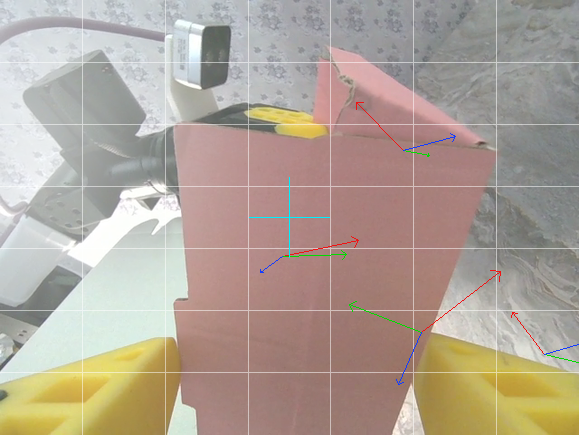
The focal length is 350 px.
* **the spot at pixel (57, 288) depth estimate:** 18.7 inches
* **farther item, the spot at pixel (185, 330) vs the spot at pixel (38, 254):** the spot at pixel (38, 254)
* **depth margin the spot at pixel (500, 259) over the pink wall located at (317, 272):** 12.1 inches
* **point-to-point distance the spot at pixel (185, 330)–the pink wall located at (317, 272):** 1.6 inches
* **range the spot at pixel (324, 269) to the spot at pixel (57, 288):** 20.5 inches
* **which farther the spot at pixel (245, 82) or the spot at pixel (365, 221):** the spot at pixel (245, 82)
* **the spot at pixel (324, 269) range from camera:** 3.1 inches
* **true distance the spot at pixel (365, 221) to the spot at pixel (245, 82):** 26.7 inches
